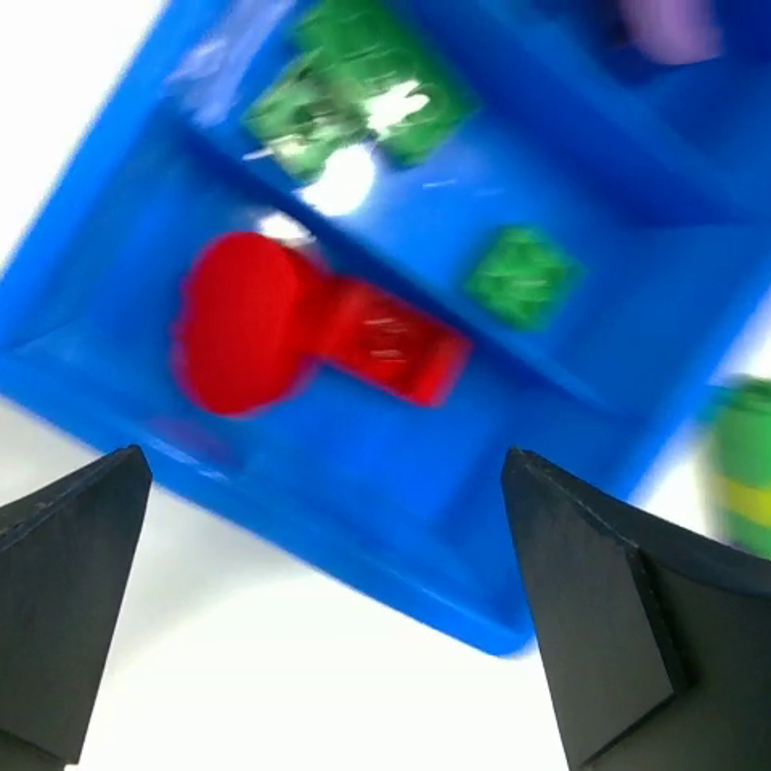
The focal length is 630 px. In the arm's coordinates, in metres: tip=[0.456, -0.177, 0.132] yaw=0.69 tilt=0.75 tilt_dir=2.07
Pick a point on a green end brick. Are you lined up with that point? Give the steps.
Green end brick: pixel (526, 277)
Where the gripper would land if lowered straight down: (285, 392)
Gap right in the image ≈ 0.096 m
Gap up in the image ≈ 0.047 m
Image right, in the arm's axes = (cos(yaw), sin(yaw)) = (cos(0.69), sin(0.69)) = (0.771, 0.637)
Image up, in the arm's axes = (-sin(yaw), cos(yaw)) = (-0.637, 0.771)
Move = gap right * image right + gap up * image up = 0.096 * (0.771, 0.637) + 0.047 * (-0.637, 0.771) = (0.044, 0.097) m
Goal = tip + move = (0.456, -0.177) + (0.044, 0.097) = (0.500, -0.080) m
Distance to move = sqrt(0.044^2 + 0.097^2) = 0.107 m
Lined up (within 0.02 m)? 0.107 >= 0.02, so no
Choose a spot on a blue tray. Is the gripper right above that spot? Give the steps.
Blue tray: pixel (683, 180)
Where the gripper would land if lowered straight down: (285, 392)
Gap right in the image ≈ 0.134 m
Gap up in the image ≈ 0.079 m
Image right, in the arm's axes = (cos(yaw), sin(yaw)) = (cos(0.69), sin(0.69)) = (0.771, 0.637)
Image up, in the arm's axes = (-sin(yaw), cos(yaw)) = (-0.637, 0.771)
Move = gap right * image right + gap up * image up = 0.134 * (0.771, 0.637) + 0.079 * (-0.637, 0.771) = (0.053, 0.146) m
Goal = tip + move = (0.456, -0.177) + (0.053, 0.146) = (0.509, -0.031) m
Distance to move = sqrt(0.053^2 + 0.146^2) = 0.155 m
Lined up (within 0.02 m)? 0.155 >= 0.02, so no
